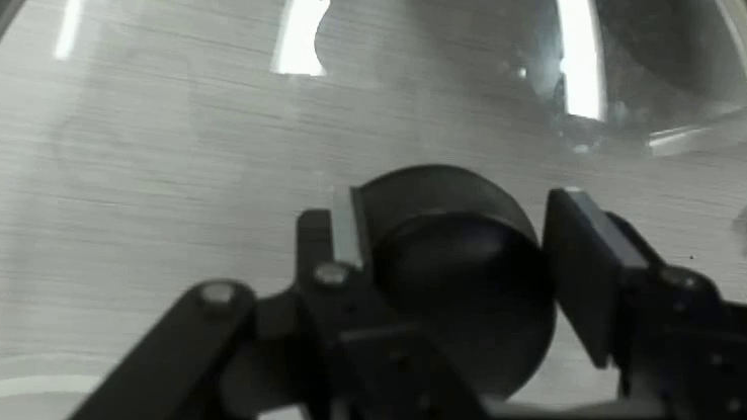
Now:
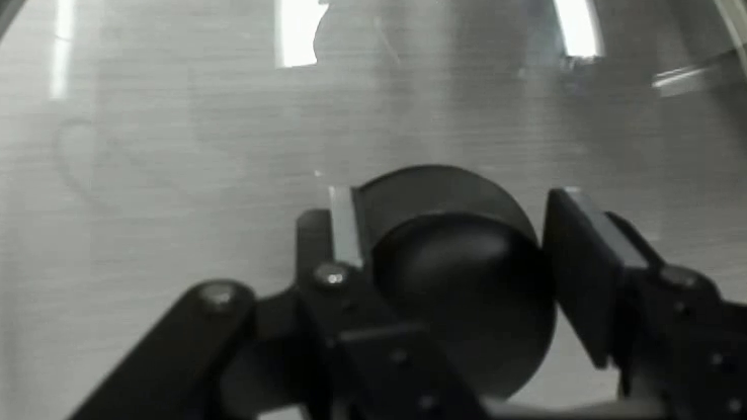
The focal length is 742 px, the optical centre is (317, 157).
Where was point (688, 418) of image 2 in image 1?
on the gripper
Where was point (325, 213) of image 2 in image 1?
on the gripper
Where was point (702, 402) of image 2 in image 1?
on the gripper
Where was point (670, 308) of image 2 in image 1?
on the gripper
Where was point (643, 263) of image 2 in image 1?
on the gripper
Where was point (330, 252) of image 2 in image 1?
on the gripper
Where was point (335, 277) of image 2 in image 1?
on the gripper
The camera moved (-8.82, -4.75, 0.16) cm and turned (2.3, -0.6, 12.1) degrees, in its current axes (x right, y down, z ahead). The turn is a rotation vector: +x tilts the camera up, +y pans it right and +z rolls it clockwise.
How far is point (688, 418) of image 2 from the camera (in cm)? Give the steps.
Match in image 1: it moves with the camera, so can't triangulate
Depth by eye ≈ 8.9 cm
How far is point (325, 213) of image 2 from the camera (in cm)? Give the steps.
Match in image 1: it moves with the camera, so can't triangulate
Depth by eye ≈ 15.8 cm
